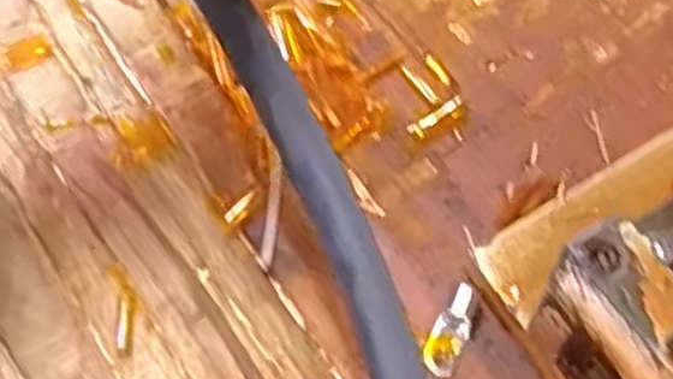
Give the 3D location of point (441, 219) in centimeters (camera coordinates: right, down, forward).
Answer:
(4.0, 1.1, 33.9)

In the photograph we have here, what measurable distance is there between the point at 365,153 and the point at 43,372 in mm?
143

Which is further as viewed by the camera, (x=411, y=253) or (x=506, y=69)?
(x=506, y=69)

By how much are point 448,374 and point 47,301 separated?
14.6 centimetres

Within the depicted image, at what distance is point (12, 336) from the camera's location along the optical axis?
1.042 feet

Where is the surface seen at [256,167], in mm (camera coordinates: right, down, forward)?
(-31, -8, 345)

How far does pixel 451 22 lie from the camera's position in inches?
14.95

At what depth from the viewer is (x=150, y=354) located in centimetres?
31.6

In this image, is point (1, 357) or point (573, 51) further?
point (573, 51)

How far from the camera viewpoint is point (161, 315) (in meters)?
0.322

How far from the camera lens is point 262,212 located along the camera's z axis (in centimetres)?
33.7

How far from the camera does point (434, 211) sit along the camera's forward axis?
34.0 cm

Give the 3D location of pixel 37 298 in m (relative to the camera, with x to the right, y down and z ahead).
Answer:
(-0.108, 0.040, 0.325)

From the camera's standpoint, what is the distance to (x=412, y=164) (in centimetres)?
34.7

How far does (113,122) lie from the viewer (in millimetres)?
361

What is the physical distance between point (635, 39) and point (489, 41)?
6.2cm

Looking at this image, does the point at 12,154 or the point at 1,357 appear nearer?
the point at 1,357

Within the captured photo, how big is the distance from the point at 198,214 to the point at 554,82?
154 mm

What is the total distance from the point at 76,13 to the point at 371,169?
14.7cm

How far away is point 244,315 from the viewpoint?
322 mm

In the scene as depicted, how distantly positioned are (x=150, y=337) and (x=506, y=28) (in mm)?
194
